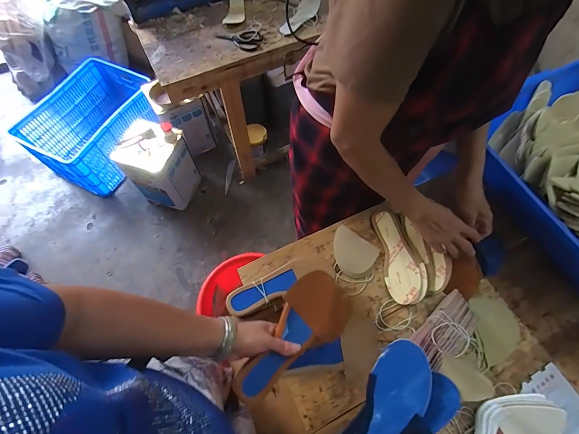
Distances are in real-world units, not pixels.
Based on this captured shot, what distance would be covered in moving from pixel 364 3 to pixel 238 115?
106.4cm

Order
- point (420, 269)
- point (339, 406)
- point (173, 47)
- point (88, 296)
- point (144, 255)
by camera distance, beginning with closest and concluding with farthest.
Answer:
point (88, 296), point (339, 406), point (420, 269), point (173, 47), point (144, 255)

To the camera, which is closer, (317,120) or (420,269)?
(317,120)

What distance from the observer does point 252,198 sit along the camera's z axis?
166.3 cm

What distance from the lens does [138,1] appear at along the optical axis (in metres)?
1.15

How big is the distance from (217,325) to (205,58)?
958 mm

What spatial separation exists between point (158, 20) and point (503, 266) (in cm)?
137.6

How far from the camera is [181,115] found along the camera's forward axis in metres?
1.54

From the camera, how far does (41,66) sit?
70.96 inches

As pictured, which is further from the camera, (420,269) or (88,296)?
(420,269)

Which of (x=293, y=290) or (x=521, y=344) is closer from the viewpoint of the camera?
(x=293, y=290)

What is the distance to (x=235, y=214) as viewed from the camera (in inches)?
63.94

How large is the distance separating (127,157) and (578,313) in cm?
157.7

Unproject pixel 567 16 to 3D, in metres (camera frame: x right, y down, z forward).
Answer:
(1.036, -0.747, 1.148)

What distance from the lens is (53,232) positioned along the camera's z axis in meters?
1.59

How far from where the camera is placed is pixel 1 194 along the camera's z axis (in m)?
1.74

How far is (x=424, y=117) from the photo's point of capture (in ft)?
1.52

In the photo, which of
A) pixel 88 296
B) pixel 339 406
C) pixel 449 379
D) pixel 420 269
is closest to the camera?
pixel 88 296

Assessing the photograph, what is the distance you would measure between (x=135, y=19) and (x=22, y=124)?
0.86 m

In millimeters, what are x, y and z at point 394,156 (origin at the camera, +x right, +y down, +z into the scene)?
(197, -114, 577)

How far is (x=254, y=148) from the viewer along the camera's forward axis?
1600 mm

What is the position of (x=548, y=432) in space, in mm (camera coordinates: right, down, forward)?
(403, 335, 478)

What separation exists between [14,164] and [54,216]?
20.94 inches
